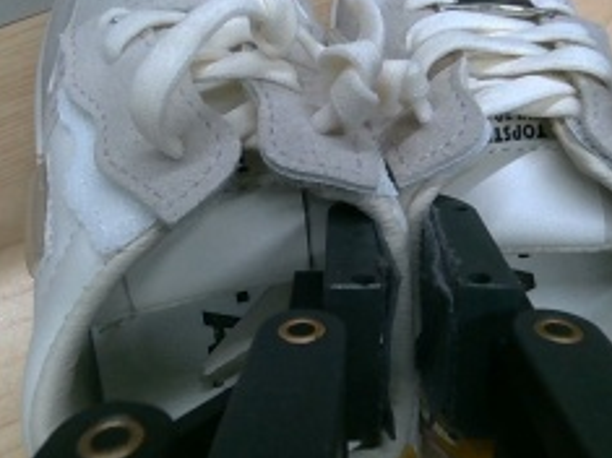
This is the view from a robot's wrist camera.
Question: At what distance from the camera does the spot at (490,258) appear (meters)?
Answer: 0.080 meters

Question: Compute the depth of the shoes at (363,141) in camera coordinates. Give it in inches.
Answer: 3.6 inches

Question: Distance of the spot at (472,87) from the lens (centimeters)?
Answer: 9.9 centimeters

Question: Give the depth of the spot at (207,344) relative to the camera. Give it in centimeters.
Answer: 9.8 centimeters

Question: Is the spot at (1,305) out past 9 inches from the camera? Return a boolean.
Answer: false

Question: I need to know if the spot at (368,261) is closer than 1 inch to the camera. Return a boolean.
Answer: false

